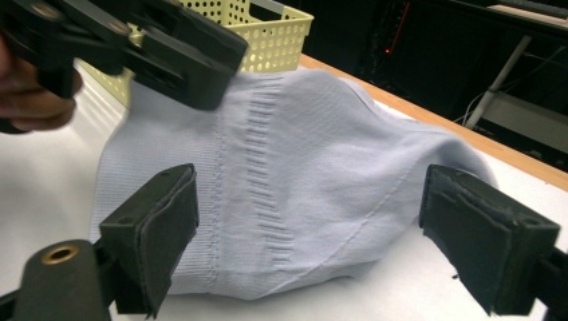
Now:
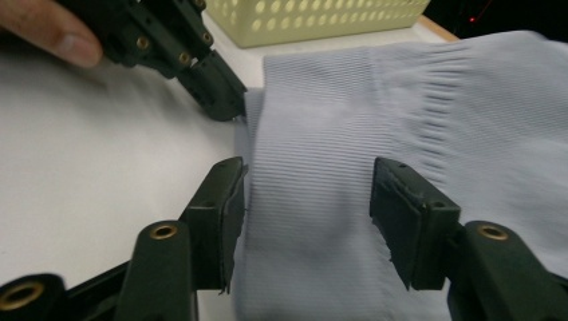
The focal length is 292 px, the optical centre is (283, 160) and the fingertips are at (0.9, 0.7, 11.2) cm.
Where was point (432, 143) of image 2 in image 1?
[256, 146]
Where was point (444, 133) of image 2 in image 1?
[266, 138]
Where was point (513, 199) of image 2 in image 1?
[322, 185]
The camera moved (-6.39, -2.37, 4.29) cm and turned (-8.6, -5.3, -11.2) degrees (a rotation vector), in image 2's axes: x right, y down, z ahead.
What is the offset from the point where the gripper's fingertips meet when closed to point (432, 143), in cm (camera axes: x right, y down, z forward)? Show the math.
Same point in image 1: (256, 146)
Lens distortion: small
With the camera's turn undone = (256, 146) rotated by (8.6, 5.3, 11.2) degrees = (290, 99)
Shift in x = 290 - 432 = -142 px
Pixels from centre = 290 - 283 = 7 px
Depth = (focal length × move right - pixels from centre × move ahead) / shift = (292 × (-6.39) - 7 × 4.29) / (-142) = (-1865.88 - 30.03) / (-142) = -1895.91 / (-142) = 13.4 cm
Right of the camera = (x - centre x) × depth / focal length = (432 - 283) × 13.4 / 292 = 6.8 cm
Down from the camera = (y - centre y) × depth / focal length = (143 - 160) × 13.4 / 292 = -0.8 cm
Offset = (right, down, depth) - fingertips = (6.8, -0.8, 13.4) - (0.9, 0.7, 11.2) = (5.9, -1.5, 2.2) cm
Is that point where the fingertips would close? no
